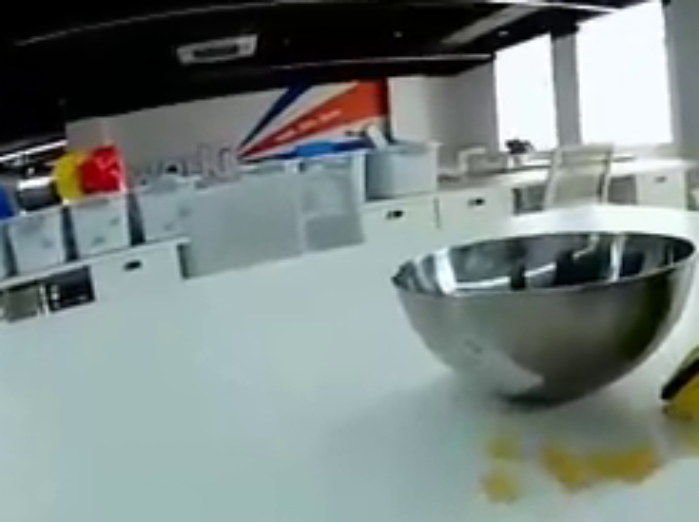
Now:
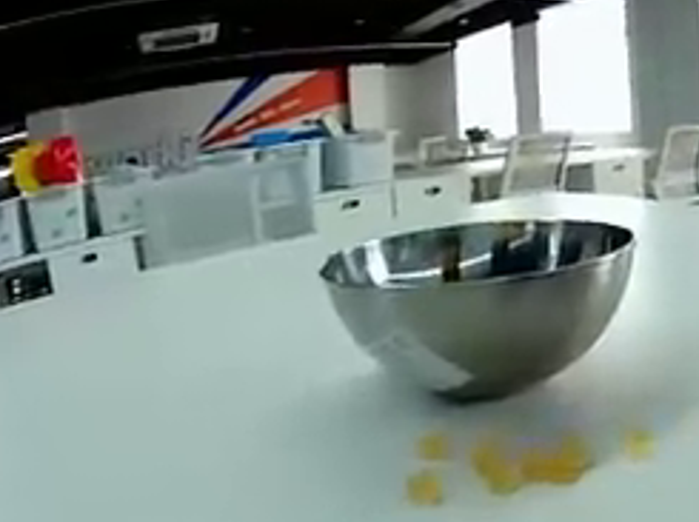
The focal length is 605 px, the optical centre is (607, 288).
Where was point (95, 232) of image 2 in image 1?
[138, 240]
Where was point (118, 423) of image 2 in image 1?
[180, 425]
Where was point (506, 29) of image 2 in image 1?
[545, 41]
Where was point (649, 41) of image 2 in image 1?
[688, 52]
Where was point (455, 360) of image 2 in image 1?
[527, 365]
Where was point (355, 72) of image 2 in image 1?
[395, 84]
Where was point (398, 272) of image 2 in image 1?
[465, 281]
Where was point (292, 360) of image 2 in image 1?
[353, 366]
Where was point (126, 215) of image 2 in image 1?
[170, 224]
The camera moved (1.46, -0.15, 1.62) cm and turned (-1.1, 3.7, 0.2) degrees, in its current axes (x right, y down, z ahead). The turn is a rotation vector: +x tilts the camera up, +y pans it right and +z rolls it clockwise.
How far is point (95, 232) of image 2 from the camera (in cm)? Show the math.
In image 1: (138, 240)
Lens distortion: too large to triangulate
Estimated depth: about 180.1 cm
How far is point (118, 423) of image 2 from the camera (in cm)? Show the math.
In image 1: (180, 425)
Lens distortion: too large to triangulate
Estimated depth: about 32.0 cm
